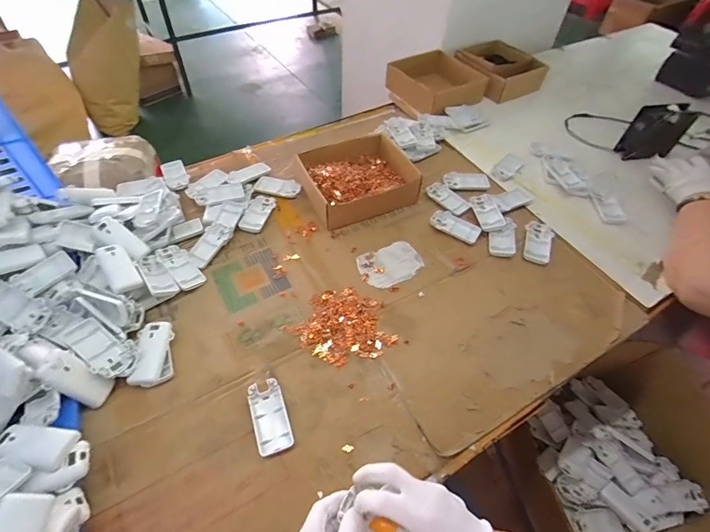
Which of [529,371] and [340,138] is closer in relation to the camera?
[529,371]

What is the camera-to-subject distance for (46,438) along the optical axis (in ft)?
1.414

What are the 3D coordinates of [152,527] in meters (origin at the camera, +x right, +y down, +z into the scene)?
(-0.239, 0.307, 0.444)

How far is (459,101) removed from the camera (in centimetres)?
101.5

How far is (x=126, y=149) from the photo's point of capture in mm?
1151

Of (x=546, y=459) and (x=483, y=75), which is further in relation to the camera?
(x=483, y=75)

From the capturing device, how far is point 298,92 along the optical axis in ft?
7.514

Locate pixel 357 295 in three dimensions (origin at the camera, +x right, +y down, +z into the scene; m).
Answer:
(0.003, 0.049, 0.638)

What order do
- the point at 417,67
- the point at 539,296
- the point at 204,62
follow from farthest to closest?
the point at 204,62 → the point at 417,67 → the point at 539,296

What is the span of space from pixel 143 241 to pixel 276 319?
0.905 feet

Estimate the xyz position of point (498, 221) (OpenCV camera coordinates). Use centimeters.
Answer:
(27.2, -8.5, 72.2)

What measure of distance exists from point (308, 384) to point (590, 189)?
0.669 meters

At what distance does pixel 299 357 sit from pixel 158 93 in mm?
2129

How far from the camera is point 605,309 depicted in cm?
64.0

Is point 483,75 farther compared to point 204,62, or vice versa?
point 204,62

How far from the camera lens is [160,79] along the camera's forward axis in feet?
6.640

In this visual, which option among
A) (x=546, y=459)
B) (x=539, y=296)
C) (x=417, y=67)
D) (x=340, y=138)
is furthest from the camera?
(x=417, y=67)

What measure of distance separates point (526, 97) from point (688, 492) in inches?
34.97

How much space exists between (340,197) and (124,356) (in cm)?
44.5

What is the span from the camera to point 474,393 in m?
0.550

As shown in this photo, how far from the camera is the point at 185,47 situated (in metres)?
2.298

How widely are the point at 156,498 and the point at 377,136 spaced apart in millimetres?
739

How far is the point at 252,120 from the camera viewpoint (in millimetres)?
2356
